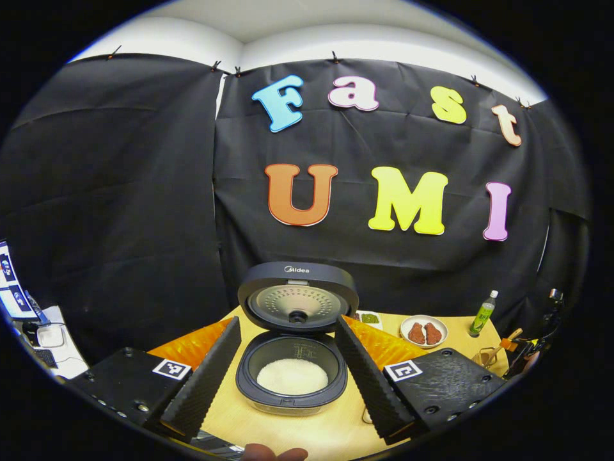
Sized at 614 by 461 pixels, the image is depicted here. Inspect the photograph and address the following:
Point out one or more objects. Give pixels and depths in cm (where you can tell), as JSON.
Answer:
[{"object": "holder", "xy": [487, 355]}, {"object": "rice cooker", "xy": [291, 378], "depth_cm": 35.2}]

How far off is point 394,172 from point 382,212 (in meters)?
0.196

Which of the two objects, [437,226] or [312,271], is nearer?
[312,271]

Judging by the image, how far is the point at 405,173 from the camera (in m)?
0.729

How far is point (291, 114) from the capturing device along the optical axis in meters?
0.783

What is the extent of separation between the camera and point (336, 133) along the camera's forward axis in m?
0.759

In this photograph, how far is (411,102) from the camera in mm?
624

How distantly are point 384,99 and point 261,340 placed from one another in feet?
3.440

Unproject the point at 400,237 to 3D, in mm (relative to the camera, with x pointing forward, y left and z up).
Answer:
(783, -385, -30)

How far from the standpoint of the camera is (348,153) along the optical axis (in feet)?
2.532

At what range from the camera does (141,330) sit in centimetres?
57.9

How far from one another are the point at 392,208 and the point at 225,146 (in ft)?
2.655

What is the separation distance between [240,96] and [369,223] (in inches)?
37.77

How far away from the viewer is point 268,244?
0.913 metres

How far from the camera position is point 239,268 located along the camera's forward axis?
0.982m

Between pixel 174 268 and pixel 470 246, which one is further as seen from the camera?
pixel 174 268

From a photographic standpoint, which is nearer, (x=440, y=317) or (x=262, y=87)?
(x=440, y=317)

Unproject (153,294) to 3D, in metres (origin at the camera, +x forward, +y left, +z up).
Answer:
(0.657, 0.657, -0.313)
